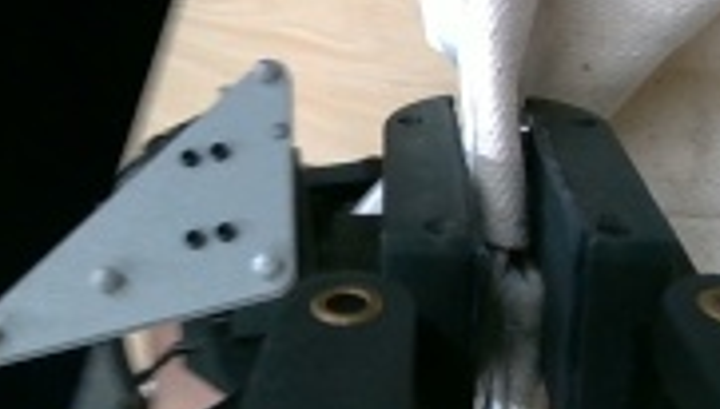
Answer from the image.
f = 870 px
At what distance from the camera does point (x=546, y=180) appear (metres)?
Its depth is about 0.088 m.
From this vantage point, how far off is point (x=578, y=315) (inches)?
Its depth is about 3.1 in.
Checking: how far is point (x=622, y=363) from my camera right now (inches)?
That's 3.1 in.
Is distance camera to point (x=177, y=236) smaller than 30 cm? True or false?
true
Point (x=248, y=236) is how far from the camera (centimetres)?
Point (x=248, y=236) sits about 19.5 cm away.
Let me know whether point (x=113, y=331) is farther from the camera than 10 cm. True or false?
true
